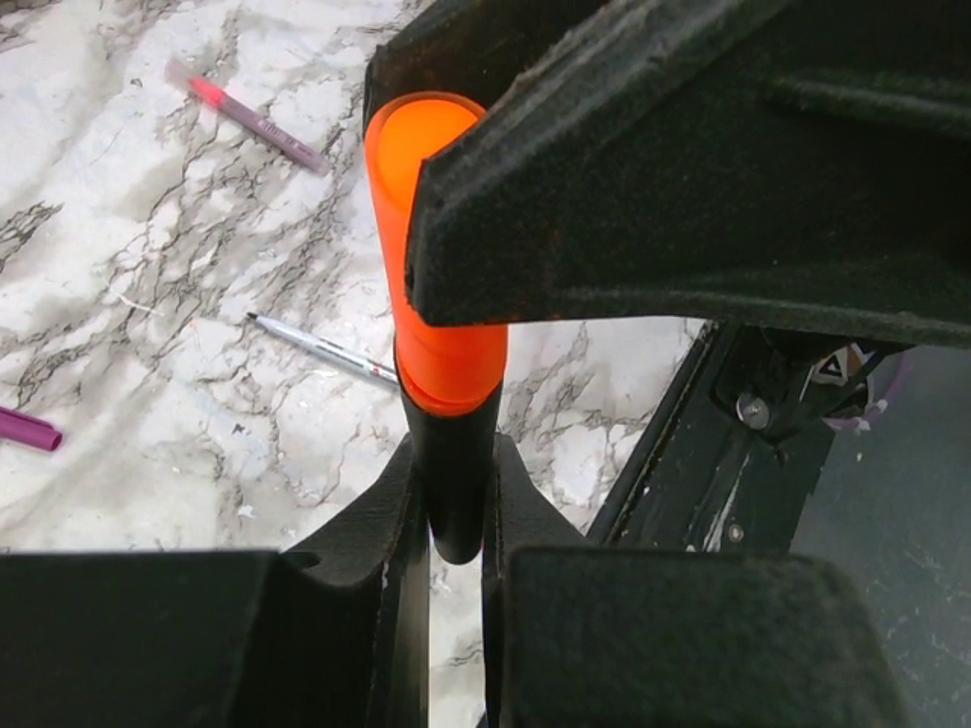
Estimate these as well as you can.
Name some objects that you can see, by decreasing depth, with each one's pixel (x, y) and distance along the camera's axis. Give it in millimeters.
- pink marker: [214, 96], 395 mm
- silver marker pen: [336, 354], 366 mm
- purple marker: [26, 429], 297 mm

